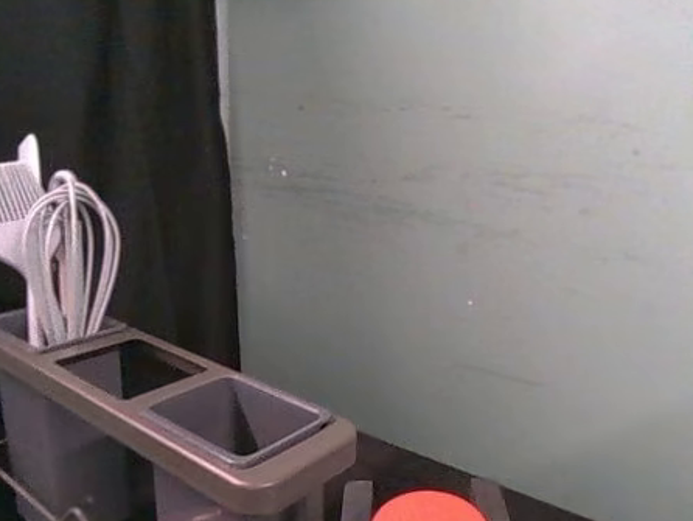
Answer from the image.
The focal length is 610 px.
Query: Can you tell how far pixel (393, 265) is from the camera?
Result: 86 centimeters
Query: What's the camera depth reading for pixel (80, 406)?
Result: 27 centimeters
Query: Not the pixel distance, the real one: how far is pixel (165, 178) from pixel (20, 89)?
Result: 22 centimeters
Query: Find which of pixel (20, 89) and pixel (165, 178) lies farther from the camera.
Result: pixel (165, 178)
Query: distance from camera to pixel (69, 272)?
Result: 33 centimeters
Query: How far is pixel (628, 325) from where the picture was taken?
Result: 68 centimeters
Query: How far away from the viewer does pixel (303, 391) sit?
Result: 101 centimeters
